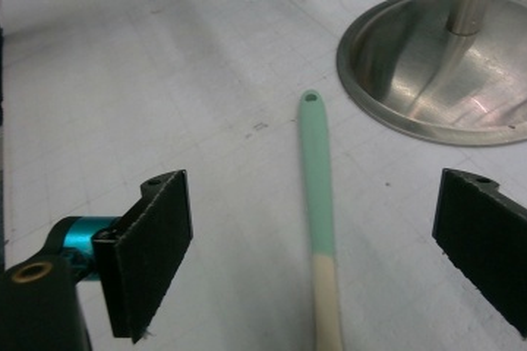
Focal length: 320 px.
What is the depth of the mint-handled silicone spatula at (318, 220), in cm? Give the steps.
Physical span ≈ 1.2 cm
Opposite edges: (308, 221), (332, 219)
Span in pixels = √((332 - 308)² + (221 - 219)²) = 24 px
Depth = focal length × physical span / span in pixels = 320 × 1.2 / 24 = 16.0 cm
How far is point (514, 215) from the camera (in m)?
0.070
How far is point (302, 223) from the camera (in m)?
0.159
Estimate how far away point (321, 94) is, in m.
0.205
